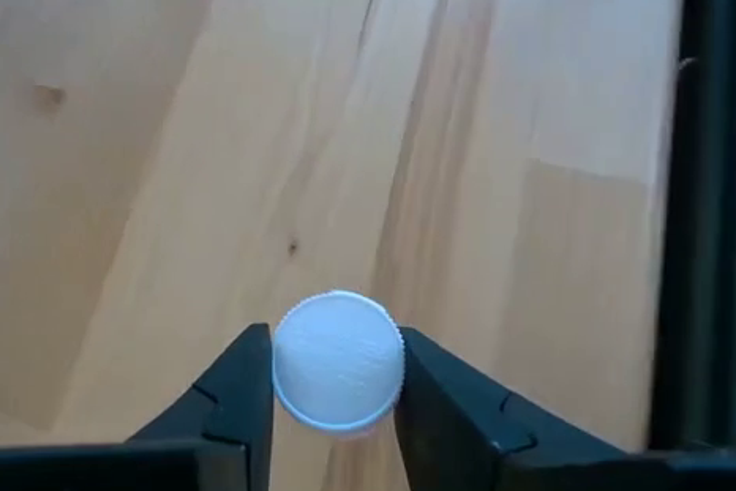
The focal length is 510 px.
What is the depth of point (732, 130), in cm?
18.6
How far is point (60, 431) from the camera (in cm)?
17.3
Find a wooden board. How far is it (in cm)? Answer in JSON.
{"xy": [106, 161], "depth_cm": 20.2}
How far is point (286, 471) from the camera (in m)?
0.164
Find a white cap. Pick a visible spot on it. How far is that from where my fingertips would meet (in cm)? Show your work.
Where the fingertips would meet: pixel (339, 359), depth ≈ 11.0 cm
White cap: pixel (338, 341), depth ≈ 10.0 cm
Forward = object depth − fingertip depth = 10.0 − 11.0 = -1.0 cm
Right of the fingertips ≈ -0.1 cm
Down from the fingertips ≈ -0.5 cm
Straight-line distance = √(forward² + right² + down²) = √((-1.0)² + (-0.1)² + (-0.5)²) = 1.1 cm
